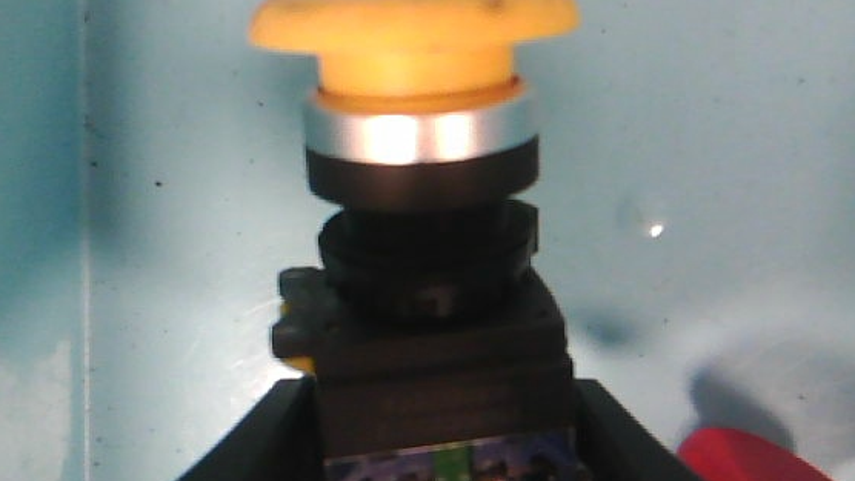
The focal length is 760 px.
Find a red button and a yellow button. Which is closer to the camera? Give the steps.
Red button: pixel (766, 480), depth ≈ 13.1 cm
Yellow button: pixel (400, 39), depth ≈ 8.2 cm
Compare the depths: 8.2 < 13.1
Closer to the camera: yellow button
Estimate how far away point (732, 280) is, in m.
0.157
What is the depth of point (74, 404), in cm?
16.6
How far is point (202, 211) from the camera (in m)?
0.161
